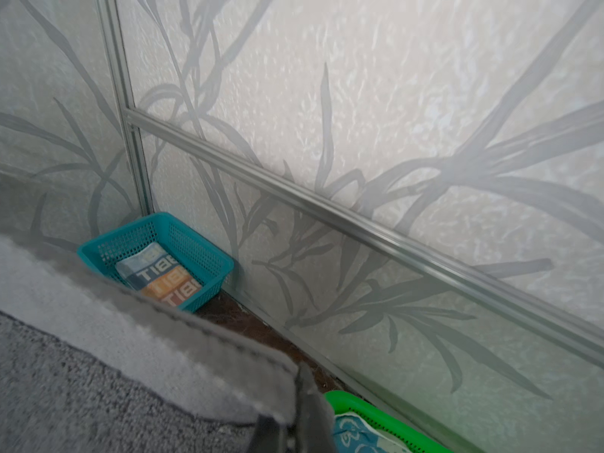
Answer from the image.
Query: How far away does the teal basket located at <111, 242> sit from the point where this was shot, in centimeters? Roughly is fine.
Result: 71 centimeters
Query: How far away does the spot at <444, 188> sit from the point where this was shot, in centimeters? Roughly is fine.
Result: 38 centimeters
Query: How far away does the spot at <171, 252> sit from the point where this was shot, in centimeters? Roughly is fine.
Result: 83 centimeters
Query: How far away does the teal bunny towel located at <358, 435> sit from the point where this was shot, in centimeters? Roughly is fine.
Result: 47 centimeters
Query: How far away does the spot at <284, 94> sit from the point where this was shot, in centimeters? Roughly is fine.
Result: 45 centimeters
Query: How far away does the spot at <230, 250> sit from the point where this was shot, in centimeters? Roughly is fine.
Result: 73 centimeters
